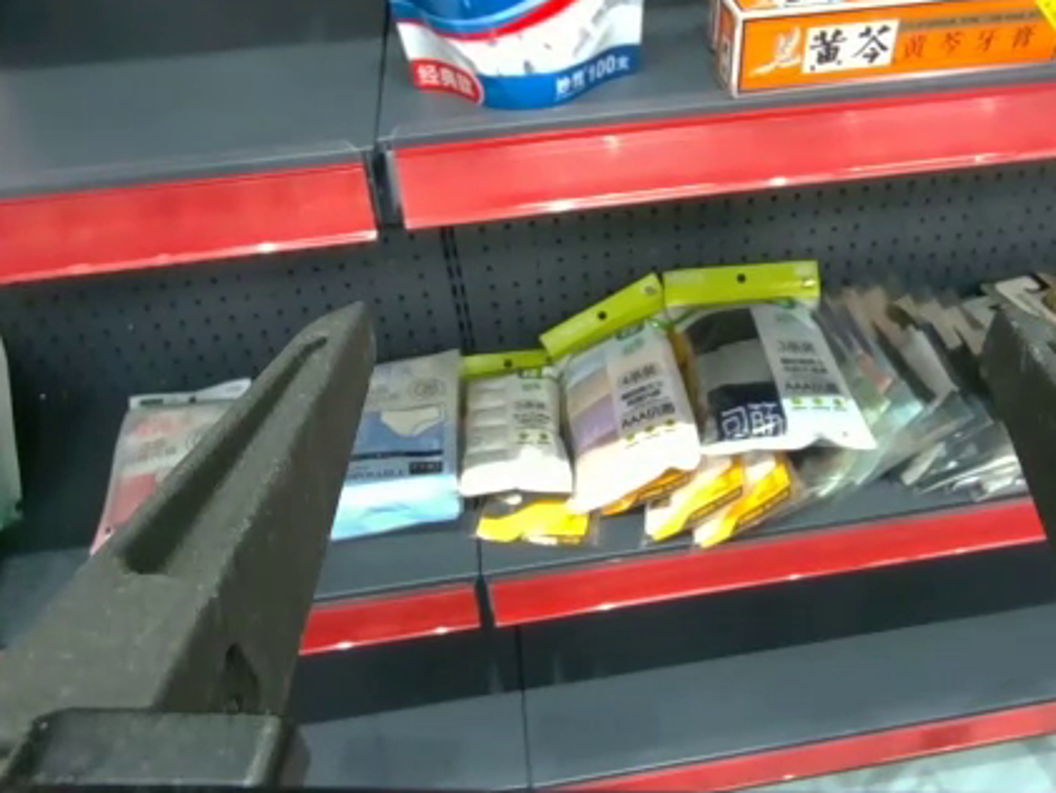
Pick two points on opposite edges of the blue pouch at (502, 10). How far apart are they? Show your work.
Physical size ≈ 12.9 cm
Edge pixels: (390, 10), (643, 10)
Size in pixels = 643 - 390 = 253 px
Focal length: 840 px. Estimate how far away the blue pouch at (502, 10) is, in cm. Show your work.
Distance = focal length × physical size / size in pixels = 840 × 12.9 / 253 = 42.8 cm
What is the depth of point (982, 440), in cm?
73.0
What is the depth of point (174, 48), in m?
0.51
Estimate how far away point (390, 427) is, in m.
0.76
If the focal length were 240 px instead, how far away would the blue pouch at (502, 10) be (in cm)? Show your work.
Distance = focal length × physical size / size in pixels = 240 × 12.9 / 253 = 12.2 cm
